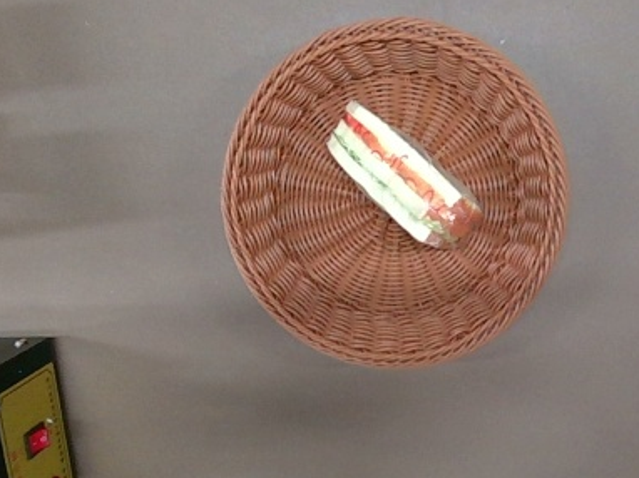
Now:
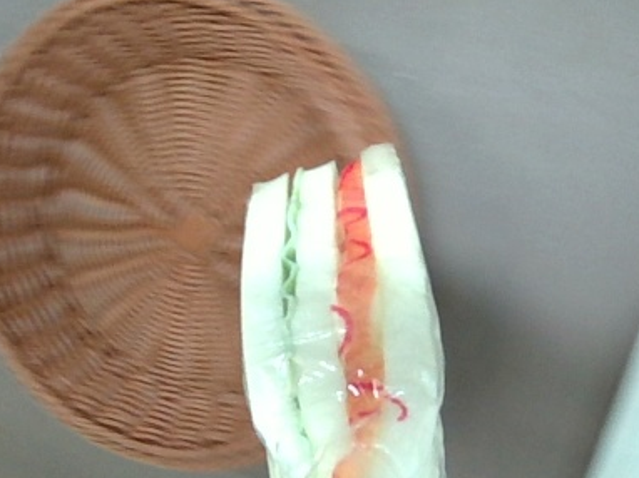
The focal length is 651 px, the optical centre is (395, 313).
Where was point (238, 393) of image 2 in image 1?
[454, 301]
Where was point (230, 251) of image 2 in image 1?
hidden
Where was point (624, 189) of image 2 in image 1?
out of view
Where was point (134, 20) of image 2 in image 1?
[322, 66]
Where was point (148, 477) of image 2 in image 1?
[397, 390]
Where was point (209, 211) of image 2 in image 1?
hidden
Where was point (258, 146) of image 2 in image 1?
[419, 125]
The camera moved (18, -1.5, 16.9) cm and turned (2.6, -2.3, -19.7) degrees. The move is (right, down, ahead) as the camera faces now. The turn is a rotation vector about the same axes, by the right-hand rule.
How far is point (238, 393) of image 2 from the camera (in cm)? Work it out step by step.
In image 1: (454, 301)
Lens distortion: small
Corrected for the turn = (454, 301) rotated by (-2.6, 2.3, 19.7) degrees = (476, 355)
Parallax in x = 476 - 238 = 238 px
Pixels from centre = 476 - 395 = 81 px
Depth = (focal length * move right - pixels from centre * move ahead) / parallax = (651 * 18 - 81 * 16.9) / 238 = (11718 - 1368.9) / 238 = 10349.1 / 238 = 43.5 cm
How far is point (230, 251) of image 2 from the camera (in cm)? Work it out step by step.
In image 1: hidden, so can't triangulate
Estimated depth ~ 42.2 cm
